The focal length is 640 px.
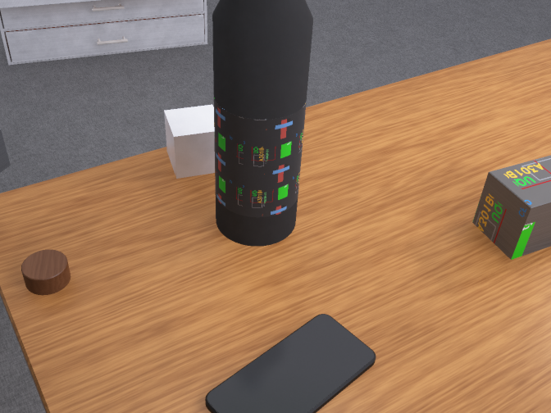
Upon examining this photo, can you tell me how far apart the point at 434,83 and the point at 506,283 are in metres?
0.419

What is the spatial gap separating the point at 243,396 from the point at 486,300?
0.867ft

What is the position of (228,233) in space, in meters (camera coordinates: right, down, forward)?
(-0.050, 0.029, 0.673)

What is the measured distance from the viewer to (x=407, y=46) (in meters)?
2.579

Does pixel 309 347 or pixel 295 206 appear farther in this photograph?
pixel 295 206

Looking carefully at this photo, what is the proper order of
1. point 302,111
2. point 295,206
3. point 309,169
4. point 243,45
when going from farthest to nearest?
point 309,169
point 295,206
point 302,111
point 243,45

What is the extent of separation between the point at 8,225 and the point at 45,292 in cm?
11.7

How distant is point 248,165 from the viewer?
60.5cm

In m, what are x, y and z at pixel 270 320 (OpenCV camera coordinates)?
(-0.005, 0.106, 0.593)

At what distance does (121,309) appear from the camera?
0.595 metres

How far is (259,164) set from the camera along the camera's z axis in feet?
1.978

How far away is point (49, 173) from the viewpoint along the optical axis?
71.37 inches

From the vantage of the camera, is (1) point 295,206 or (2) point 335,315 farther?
(1) point 295,206

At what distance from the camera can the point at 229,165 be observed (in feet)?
2.019

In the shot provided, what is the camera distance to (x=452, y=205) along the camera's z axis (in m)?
0.740

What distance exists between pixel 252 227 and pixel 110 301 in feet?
0.512

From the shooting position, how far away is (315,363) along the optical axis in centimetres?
54.7

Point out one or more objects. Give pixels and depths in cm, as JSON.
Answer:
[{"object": "phone", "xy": [296, 372], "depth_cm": 53.9}, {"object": "box", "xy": [543, 202], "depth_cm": 63.3}, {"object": "cube", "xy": [190, 140], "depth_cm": 72.7}, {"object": "cylinder", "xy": [46, 272], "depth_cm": 59.8}]
